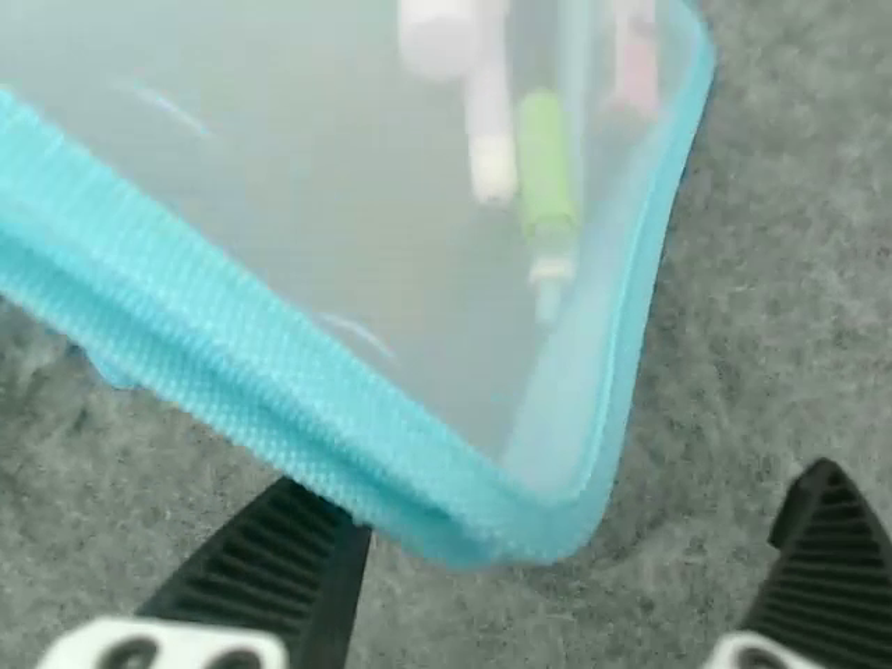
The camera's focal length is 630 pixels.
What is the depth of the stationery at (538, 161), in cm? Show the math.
Actual size ≈ 1.5 cm
Opposite edges: (519, 163), (570, 159)
Apparent size = √((570 − 519)² + (163 − 159)²) = 51 px
Distance = focal length × actual size ÷ apparent size = 630 × 1.5 ÷ 51 = 18.5 cm
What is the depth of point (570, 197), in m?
0.183
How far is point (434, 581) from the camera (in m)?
0.191
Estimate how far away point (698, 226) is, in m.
0.213
